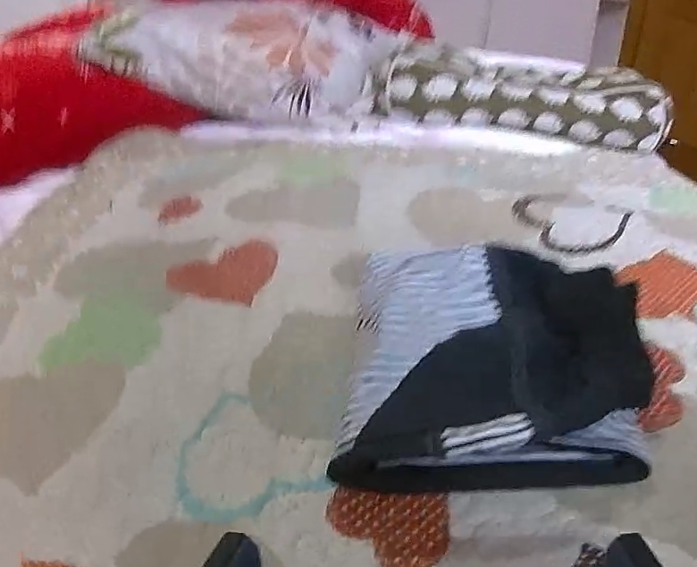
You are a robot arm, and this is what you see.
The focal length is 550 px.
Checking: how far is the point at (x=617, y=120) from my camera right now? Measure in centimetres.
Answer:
67.3
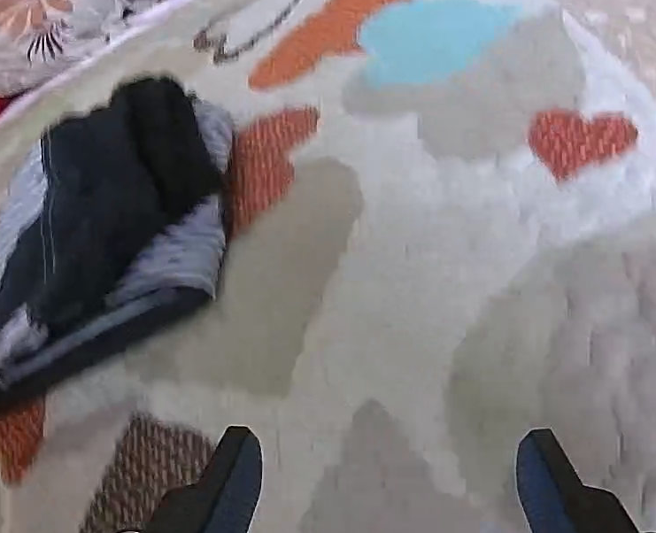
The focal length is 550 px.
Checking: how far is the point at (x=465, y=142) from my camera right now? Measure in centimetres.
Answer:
22.3
